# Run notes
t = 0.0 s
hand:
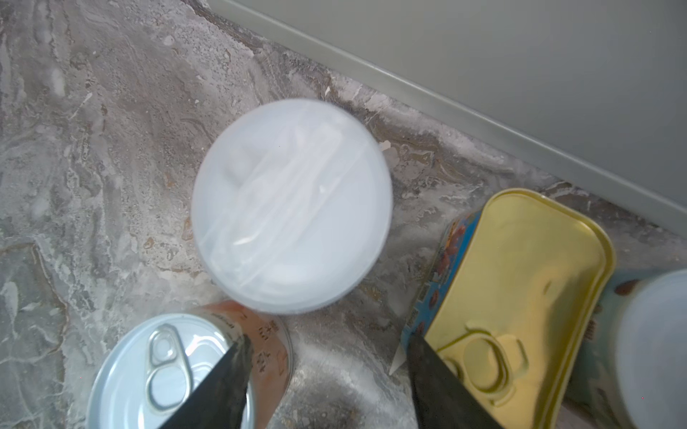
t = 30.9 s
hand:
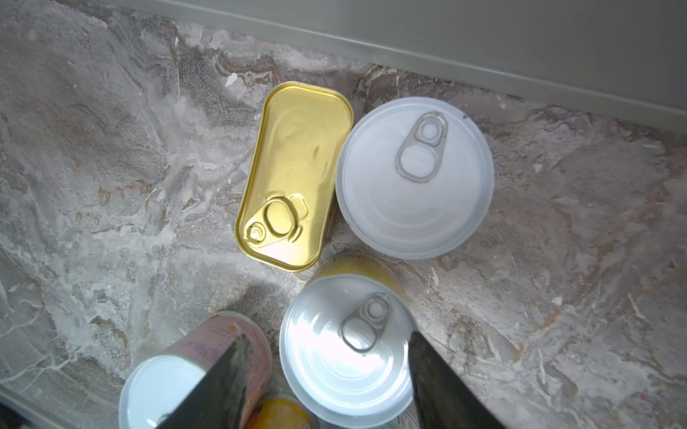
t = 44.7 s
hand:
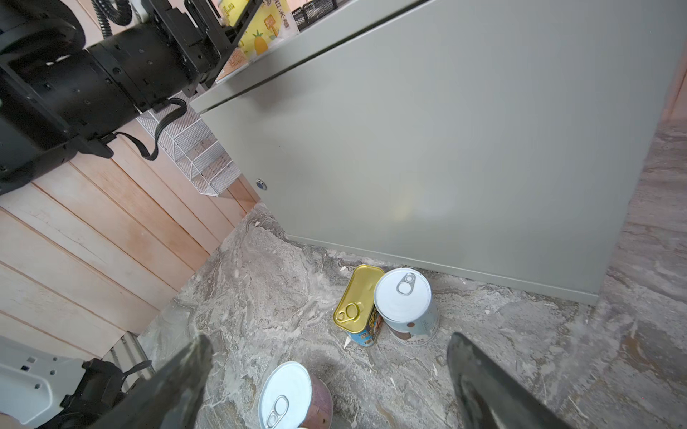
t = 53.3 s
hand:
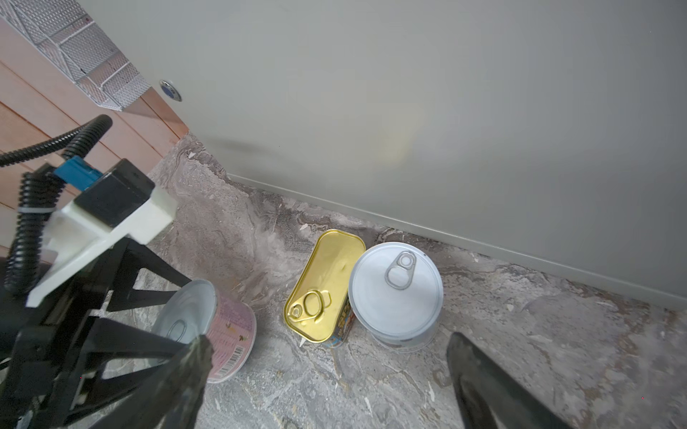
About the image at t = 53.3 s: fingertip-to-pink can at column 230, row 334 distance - 16.6 centimeters
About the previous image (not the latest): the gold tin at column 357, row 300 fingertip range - 27.6 centimeters
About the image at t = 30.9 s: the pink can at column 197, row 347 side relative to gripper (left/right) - Left
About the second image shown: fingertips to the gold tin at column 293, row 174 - 1.8 centimeters to the left; 4.1 centimeters up; 7.6 centimeters forward
